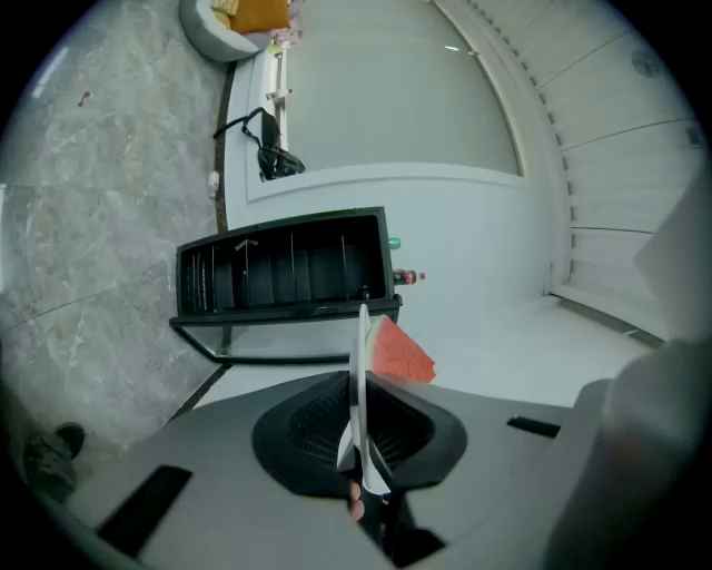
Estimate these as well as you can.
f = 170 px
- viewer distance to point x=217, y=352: 79.8 cm
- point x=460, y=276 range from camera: 97.5 cm
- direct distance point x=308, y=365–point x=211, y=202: 123.1 cm
